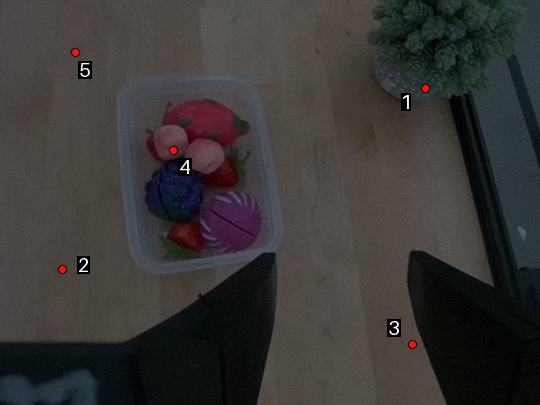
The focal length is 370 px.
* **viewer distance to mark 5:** 38.1 centimeters
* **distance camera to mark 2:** 32.2 centimeters
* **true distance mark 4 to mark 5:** 16.6 centimeters
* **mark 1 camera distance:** 38.1 centimeters
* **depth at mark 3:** 34.6 centimeters
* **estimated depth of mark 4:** 31.7 centimeters
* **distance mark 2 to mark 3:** 32.6 centimeters
